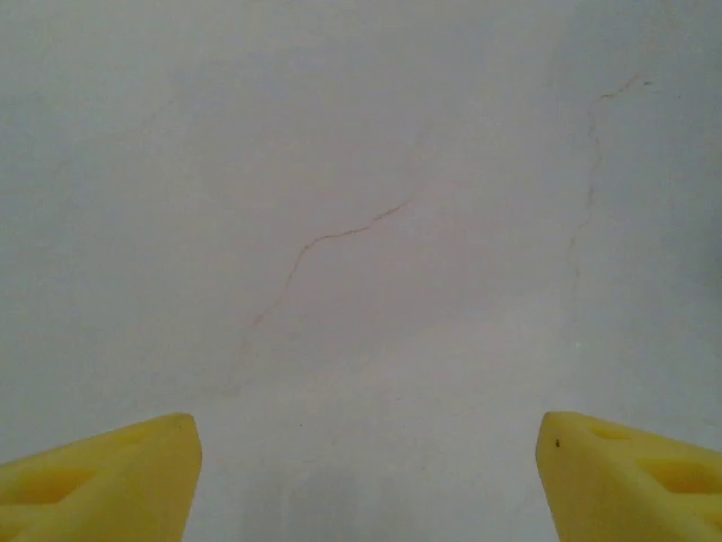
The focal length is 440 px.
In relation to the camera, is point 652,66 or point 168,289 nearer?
point 168,289

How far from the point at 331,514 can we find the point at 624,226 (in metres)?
0.24

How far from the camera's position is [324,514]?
19.3 centimetres

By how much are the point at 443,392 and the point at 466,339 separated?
0.103 ft

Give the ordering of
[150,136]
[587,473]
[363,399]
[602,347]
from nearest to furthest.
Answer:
[587,473] < [363,399] < [602,347] < [150,136]

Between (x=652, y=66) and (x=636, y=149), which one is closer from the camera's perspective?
(x=636, y=149)

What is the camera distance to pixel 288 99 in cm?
30.3

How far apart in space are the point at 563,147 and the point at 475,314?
147 mm

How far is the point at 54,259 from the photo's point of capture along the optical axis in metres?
0.24

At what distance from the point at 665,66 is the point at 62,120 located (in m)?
0.45

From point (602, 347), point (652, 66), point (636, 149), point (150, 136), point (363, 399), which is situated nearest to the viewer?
point (363, 399)

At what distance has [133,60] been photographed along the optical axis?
1.012 ft

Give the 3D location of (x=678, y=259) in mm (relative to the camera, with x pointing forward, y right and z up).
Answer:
(269, 194, 6)

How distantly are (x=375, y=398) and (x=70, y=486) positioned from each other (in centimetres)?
15.9

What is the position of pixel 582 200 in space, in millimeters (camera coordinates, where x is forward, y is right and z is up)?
(284, 142, 44)

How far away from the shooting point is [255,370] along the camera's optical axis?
0.716 ft

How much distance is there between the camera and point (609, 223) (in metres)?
0.28

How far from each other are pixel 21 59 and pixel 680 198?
0.46 meters

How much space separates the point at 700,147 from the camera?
315 millimetres

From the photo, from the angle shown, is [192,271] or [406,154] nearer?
[192,271]

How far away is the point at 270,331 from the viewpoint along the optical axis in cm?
22.8

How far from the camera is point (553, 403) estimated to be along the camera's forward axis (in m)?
0.22

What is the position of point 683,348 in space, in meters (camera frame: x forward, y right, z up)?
(0.242, 0.177, -0.044)
